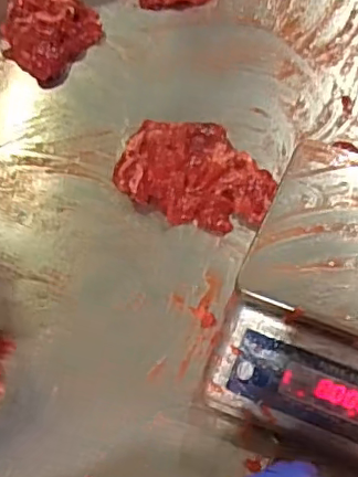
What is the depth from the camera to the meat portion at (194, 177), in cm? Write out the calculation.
Opposite edges: (112, 181), (276, 181)
Actual size across the view ≈ 18.6 cm
Apparent size = 276 - 112 = 164 px
Focal length ≈ 620 px
Distance = focal length · actual size / apparent size = 620 · 18.6 / 164 = 70.3 cm
